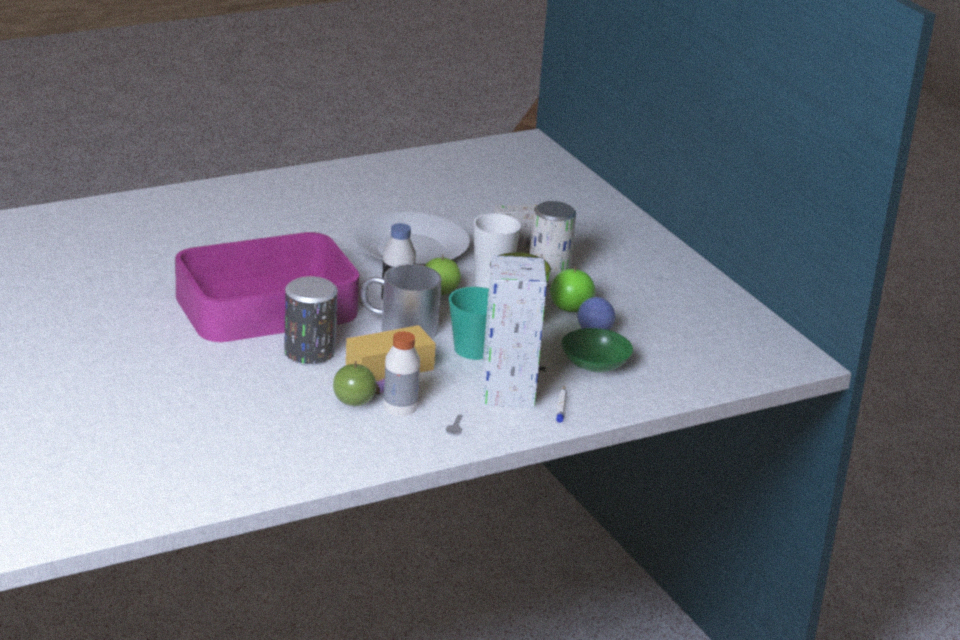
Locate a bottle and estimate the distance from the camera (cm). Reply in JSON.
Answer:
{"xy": [401, 376], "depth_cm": 265.3}

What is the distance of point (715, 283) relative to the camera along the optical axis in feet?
10.162

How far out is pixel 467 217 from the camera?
324.4 cm

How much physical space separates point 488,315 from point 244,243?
47.2cm

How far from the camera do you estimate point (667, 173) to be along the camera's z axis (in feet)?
10.596

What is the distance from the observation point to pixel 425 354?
2779 mm

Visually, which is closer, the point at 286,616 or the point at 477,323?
the point at 477,323

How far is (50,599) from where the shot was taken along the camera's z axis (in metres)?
3.340

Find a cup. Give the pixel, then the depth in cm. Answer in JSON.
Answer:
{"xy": [469, 321], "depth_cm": 279.2}

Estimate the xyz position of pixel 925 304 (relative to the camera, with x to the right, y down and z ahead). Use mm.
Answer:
(1039, -36, 4523)

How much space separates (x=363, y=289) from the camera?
287.9cm

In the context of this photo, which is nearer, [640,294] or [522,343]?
[522,343]

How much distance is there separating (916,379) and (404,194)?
1450mm

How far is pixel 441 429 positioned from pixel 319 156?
8.017 feet

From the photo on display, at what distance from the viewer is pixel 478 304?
112.71 inches

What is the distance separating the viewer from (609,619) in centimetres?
339.9

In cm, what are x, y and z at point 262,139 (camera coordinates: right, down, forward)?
(-56.9, -47.2, 507.8)

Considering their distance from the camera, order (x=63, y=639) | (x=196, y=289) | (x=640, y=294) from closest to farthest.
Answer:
1. (x=196, y=289)
2. (x=640, y=294)
3. (x=63, y=639)

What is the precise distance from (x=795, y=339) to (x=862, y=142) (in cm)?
34.8
